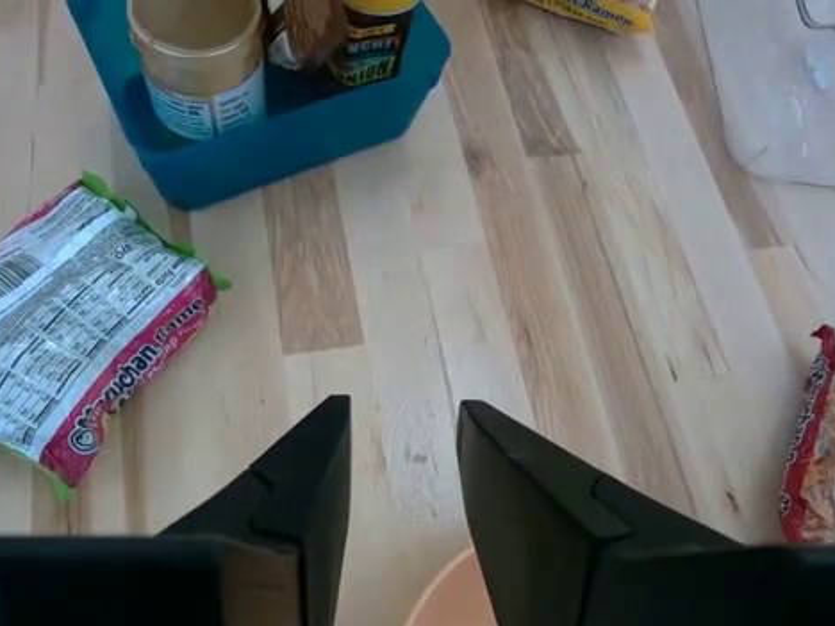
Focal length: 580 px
[request] If horizontal pixel positions are counted from the image's right edge, is the yellow-lidded jar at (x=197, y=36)'s value larger or smaller than the gripper's?
[reply] larger
[request] Which way should the camera turn, right or left, for the yellow-lidded jar to still be visible after whatever is at the centre of the current view has left the frame?
[reply] left
